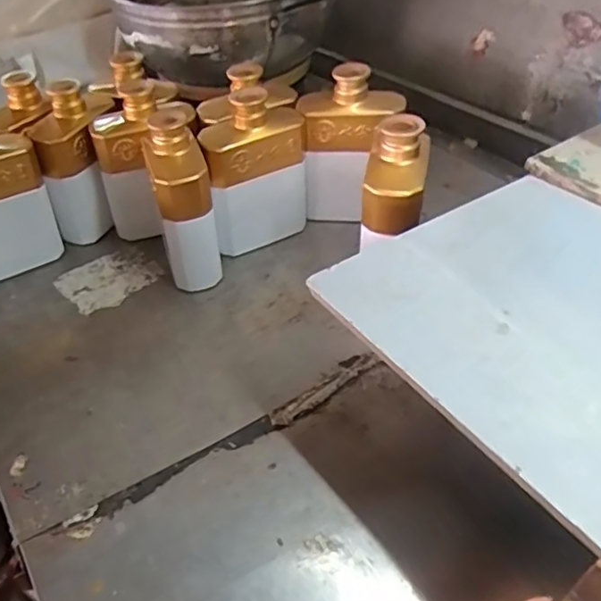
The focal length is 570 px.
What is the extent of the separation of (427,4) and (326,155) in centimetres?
30.3

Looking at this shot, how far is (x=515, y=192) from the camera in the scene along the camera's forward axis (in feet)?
1.596

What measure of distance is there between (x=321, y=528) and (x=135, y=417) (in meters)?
0.186

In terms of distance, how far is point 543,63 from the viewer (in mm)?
695

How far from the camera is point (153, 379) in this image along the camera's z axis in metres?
0.510

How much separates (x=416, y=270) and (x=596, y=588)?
22.7cm

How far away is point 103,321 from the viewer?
574 mm

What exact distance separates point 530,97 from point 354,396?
0.468 metres

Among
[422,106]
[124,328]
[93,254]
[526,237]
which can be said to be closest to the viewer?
[526,237]

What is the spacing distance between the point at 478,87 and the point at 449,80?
0.042 meters

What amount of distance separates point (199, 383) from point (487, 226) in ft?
0.893

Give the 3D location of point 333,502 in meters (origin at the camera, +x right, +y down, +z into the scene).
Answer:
(0.024, 0.148, 0.413)

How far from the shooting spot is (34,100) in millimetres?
618

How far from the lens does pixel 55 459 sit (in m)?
0.444

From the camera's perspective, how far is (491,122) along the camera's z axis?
786 mm

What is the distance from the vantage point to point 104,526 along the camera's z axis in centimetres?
40.4

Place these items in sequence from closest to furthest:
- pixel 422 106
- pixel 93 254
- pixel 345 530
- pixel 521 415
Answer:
pixel 521 415 < pixel 345 530 < pixel 93 254 < pixel 422 106

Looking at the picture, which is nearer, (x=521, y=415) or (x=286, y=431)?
(x=521, y=415)

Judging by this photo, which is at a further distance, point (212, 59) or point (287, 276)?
point (212, 59)

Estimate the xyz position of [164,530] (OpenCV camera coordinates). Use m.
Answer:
(-0.099, 0.168, 0.402)

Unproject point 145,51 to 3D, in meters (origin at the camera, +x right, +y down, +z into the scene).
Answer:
(-0.190, -0.302, 0.699)

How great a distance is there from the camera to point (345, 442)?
456 millimetres

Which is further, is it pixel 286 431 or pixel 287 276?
pixel 287 276
